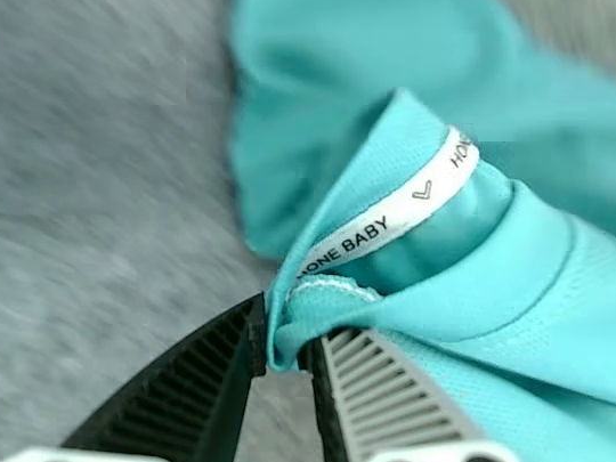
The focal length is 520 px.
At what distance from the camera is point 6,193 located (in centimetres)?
17.2

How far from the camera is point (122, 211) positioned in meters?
0.180

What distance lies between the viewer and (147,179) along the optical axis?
0.182 m

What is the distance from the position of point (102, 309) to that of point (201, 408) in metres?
0.097

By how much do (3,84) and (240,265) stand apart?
0.102 metres

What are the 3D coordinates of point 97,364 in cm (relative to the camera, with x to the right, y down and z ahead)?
(-7.2, 4.6, 17.7)

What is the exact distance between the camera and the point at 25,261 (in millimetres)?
172

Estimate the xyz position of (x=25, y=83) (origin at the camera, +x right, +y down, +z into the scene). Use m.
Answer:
(-0.097, -0.051, 0.175)

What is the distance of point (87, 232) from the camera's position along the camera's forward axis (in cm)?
17.7

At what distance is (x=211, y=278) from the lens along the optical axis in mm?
186

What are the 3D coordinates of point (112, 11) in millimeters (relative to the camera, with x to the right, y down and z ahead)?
(-69, -77, 181)

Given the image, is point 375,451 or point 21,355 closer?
point 375,451

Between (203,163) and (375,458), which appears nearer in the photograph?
(375,458)

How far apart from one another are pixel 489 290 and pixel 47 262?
14.1cm

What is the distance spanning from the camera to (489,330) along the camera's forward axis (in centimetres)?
14.2

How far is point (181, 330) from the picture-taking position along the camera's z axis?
183 mm

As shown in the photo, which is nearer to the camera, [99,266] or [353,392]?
[353,392]

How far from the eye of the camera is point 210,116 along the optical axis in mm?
188

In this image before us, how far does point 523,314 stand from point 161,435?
0.331 ft

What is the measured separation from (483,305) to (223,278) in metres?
0.090

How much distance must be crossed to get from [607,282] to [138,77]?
0.534 feet
